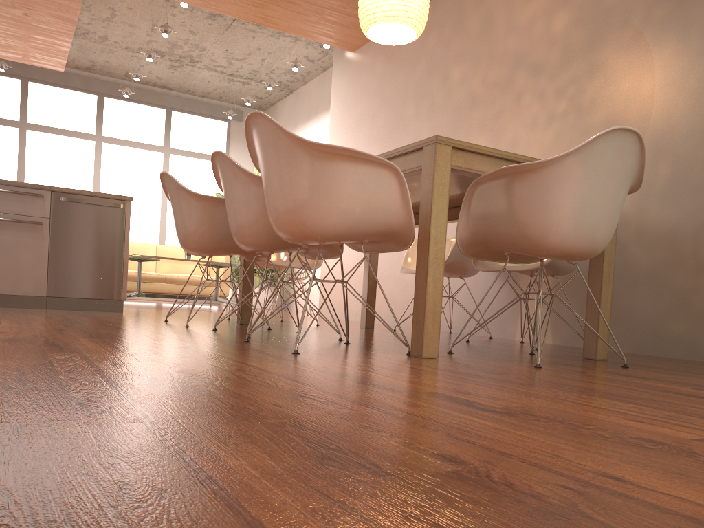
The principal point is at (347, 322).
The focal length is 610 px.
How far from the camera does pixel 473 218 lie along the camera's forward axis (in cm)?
243

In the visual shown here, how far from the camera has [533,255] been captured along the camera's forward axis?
7.72ft

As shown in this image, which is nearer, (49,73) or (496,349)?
(496,349)

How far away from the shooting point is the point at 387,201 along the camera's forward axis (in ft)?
7.30

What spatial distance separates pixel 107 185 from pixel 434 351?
846cm

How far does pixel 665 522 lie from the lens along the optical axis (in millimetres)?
574

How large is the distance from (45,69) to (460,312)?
299 inches

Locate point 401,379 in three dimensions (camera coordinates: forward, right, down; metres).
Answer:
(1.55, 0.14, 0.15)

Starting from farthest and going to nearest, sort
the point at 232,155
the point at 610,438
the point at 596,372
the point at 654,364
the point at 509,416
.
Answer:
the point at 232,155
the point at 654,364
the point at 596,372
the point at 509,416
the point at 610,438

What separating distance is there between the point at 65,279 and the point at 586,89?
12.5ft

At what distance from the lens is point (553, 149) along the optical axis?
3942 mm

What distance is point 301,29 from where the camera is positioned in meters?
5.88

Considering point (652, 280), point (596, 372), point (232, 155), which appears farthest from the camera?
point (232, 155)

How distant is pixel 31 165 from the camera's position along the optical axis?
29.0ft

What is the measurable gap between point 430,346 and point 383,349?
13.4 inches

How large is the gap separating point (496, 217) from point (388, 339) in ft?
3.59

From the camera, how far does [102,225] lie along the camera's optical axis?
4590 mm

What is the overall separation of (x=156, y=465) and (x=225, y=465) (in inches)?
2.9

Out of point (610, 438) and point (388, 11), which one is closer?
point (610, 438)

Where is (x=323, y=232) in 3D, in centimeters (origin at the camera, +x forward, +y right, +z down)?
(221, -9, -33)

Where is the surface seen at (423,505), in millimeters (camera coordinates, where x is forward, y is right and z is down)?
(580, 72, 175)

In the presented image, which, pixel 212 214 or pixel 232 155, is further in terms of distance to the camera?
pixel 232 155

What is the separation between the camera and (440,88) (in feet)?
16.4
